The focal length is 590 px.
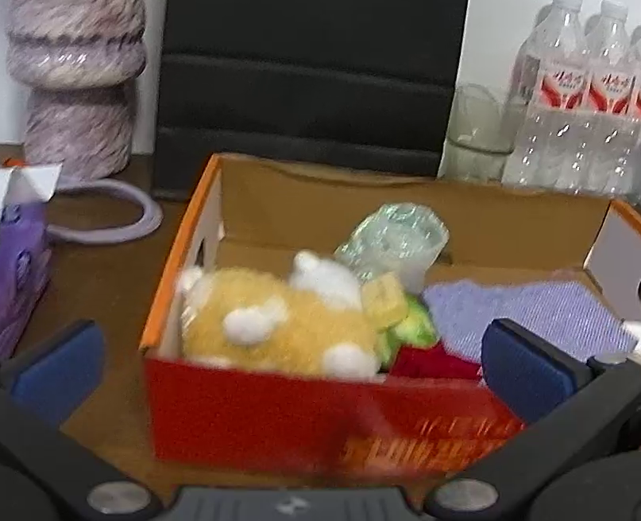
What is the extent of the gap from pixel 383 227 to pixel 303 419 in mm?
184

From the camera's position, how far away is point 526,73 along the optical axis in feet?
1.866

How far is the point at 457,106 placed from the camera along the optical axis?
1.912 ft

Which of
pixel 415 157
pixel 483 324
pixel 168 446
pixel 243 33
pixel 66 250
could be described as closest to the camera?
pixel 168 446

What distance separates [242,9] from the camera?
443 millimetres

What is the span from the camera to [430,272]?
1.477ft

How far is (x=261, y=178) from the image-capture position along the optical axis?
425 mm

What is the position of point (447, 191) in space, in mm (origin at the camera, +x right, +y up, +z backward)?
(94, 50, -432)

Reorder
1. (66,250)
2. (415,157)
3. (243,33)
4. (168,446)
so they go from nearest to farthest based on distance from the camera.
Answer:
(168,446)
(66,250)
(243,33)
(415,157)

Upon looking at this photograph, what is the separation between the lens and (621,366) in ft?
0.310

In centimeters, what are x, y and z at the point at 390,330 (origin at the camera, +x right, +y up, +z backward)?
(3.6, -3.7, -30.9)

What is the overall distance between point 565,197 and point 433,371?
24.4cm

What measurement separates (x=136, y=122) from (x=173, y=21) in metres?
0.164

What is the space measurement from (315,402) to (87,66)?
35.5cm

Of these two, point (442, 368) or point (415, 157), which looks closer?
point (442, 368)

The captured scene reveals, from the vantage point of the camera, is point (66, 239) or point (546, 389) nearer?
point (546, 389)

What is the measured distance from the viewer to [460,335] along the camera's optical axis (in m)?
0.330

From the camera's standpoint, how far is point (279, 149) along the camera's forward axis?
0.501 meters

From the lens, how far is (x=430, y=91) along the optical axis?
480 millimetres

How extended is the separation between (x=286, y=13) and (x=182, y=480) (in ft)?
1.174

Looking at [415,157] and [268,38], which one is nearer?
[268,38]

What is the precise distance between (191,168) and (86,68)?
0.124m

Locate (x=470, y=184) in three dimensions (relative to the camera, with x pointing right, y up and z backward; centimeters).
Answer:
(11.2, 5.4, -43.1)
